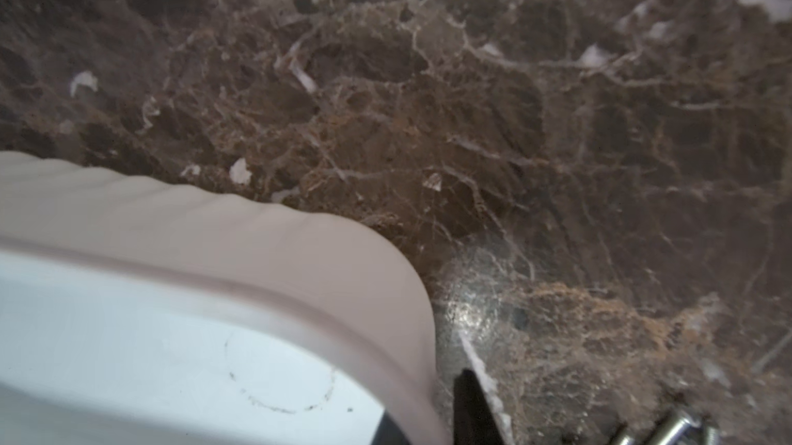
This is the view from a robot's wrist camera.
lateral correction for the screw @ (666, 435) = right: 9.4 cm
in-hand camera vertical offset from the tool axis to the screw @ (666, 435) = down: 5.5 cm
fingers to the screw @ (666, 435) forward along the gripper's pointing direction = 2.3 cm
